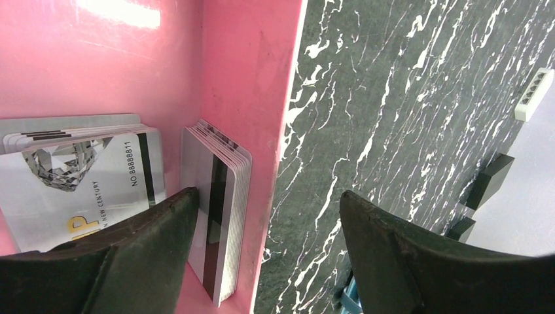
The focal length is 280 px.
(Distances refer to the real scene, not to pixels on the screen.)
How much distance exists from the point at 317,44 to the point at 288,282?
0.801ft

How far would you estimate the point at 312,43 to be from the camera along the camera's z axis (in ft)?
0.635

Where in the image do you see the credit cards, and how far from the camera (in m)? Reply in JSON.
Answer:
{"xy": [216, 190], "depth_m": 0.130}

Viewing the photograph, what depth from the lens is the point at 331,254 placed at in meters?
0.346

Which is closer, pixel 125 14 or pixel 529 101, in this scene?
pixel 125 14

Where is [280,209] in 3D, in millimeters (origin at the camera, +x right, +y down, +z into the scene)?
(7, 43, 247)

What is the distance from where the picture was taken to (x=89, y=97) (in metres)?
0.122

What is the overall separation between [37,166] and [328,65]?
18.4 cm

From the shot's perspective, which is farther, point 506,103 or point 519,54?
point 506,103

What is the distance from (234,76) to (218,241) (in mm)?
78

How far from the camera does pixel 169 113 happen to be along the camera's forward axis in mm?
145

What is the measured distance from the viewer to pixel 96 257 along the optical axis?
0.063m

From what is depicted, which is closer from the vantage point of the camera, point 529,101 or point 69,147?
point 69,147

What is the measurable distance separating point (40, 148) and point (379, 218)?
0.425 feet

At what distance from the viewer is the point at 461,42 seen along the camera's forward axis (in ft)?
1.089

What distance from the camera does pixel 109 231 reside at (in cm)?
8.8

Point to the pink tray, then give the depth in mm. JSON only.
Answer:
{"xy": [249, 78], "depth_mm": 116}

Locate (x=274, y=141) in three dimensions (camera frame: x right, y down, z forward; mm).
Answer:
(1, -7, 111)

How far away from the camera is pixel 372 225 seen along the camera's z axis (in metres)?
0.100

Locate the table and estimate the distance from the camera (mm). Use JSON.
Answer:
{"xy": [406, 98], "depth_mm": 303}
